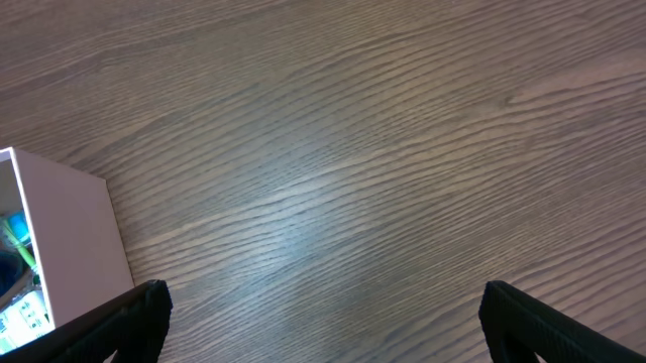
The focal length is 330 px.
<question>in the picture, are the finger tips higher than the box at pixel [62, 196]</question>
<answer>no</answer>
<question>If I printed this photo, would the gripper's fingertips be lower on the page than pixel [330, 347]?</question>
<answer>no</answer>
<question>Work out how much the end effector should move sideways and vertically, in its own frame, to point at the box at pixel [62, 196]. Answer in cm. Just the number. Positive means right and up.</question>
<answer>(-21, -5)</answer>
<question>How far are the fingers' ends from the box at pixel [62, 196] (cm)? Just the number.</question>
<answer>26</answer>
